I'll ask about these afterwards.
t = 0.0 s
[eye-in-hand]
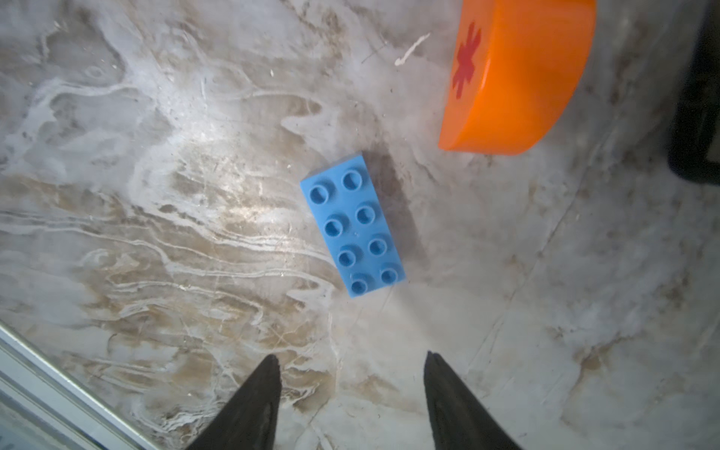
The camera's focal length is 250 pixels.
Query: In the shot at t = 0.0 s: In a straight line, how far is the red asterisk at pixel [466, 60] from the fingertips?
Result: Around 4.7 inches to the red asterisk at pixel [466, 60].
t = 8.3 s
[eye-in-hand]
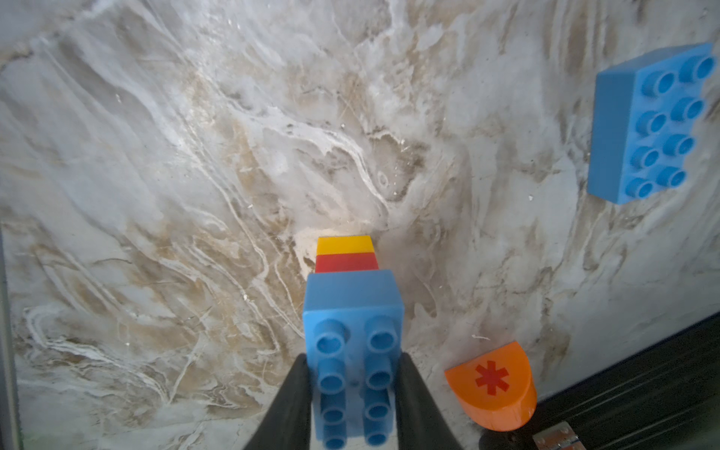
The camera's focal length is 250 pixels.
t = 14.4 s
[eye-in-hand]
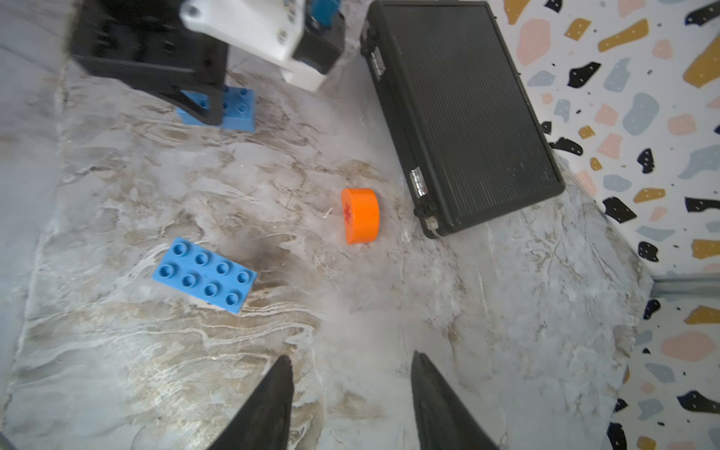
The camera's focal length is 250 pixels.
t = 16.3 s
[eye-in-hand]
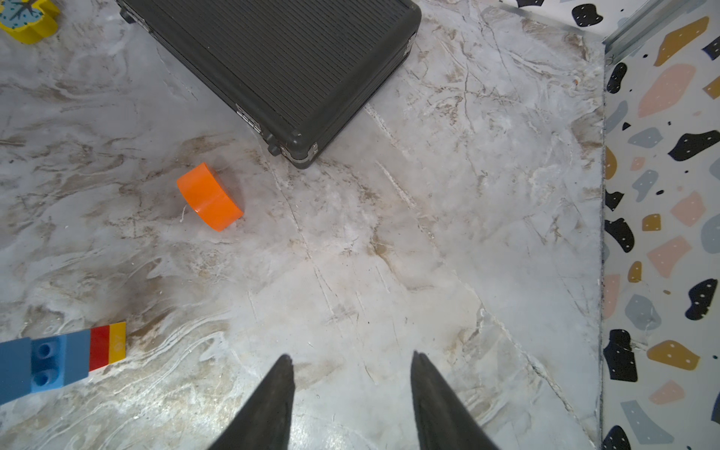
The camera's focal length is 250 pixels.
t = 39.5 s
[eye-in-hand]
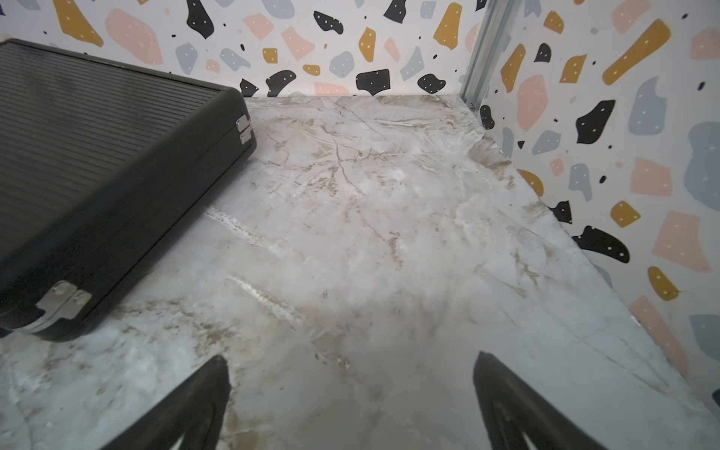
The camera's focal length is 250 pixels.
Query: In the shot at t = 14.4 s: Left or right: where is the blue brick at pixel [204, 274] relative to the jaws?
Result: For the blue brick at pixel [204, 274], it's left.
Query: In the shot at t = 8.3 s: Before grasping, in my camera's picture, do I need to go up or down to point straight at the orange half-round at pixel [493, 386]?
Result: Down, in the camera frame.
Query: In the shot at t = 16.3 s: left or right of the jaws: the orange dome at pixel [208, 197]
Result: Left!
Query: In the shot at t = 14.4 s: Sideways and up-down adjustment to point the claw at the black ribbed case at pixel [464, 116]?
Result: Shift 5.4 inches to the right and 2.3 inches up.
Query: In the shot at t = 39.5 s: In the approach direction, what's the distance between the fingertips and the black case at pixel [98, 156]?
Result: It's 4.1 inches.
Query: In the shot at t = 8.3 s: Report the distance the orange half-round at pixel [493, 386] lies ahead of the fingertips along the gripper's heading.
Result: Estimated 2.3 inches.
